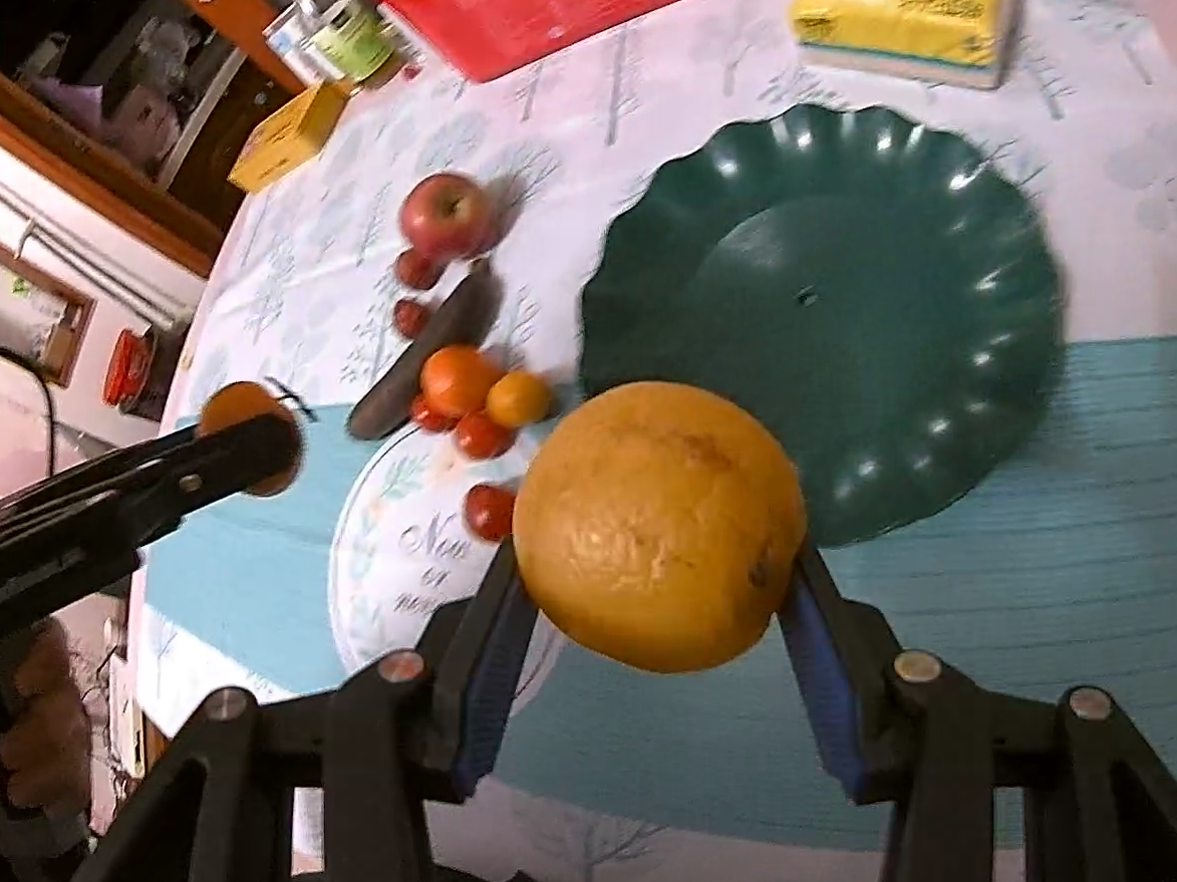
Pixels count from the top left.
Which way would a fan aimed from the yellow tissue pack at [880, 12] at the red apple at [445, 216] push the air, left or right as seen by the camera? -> left
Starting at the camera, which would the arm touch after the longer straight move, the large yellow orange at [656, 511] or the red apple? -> the red apple
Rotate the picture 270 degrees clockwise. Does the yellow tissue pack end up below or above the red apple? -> above
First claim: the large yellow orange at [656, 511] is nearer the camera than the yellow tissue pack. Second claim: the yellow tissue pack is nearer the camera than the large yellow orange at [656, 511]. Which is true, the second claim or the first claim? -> the first claim
